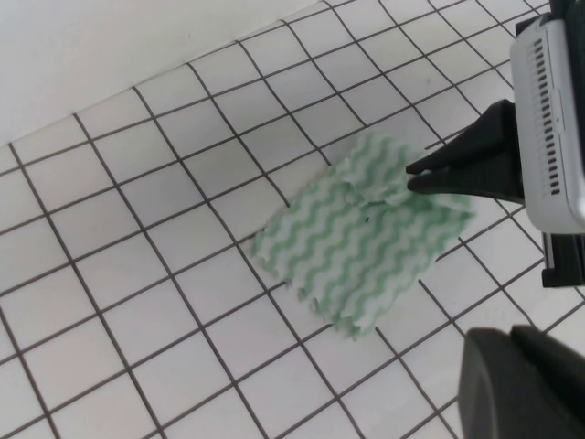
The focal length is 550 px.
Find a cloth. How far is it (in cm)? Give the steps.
Location: (356, 238)
Opposite edges: (313, 182), (417, 279)
Size in pixels = √((417 − 313)² + (279 − 182)²) = 142 px
Physical size ≈ 10.2 cm
Distance from the camera = focal length × physical size / size in pixels = 550 × 10.2 / 142 = 39.5 cm
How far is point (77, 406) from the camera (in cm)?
31.3
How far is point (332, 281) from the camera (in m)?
0.37
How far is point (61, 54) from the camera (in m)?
0.36
